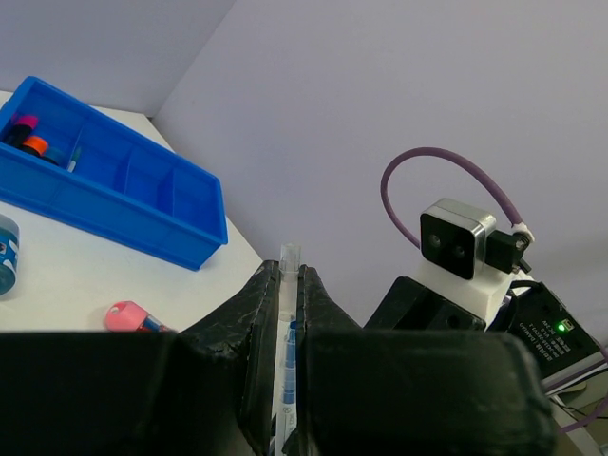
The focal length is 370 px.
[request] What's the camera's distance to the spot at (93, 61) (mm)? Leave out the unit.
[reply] 690
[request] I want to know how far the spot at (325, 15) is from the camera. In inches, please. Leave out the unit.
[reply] 29.3
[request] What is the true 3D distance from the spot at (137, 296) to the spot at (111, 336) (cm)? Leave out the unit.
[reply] 55.3
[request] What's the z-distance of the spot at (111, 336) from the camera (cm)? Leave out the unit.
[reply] 3.4
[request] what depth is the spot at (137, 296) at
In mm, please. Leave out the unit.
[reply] 534
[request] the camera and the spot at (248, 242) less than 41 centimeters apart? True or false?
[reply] False.
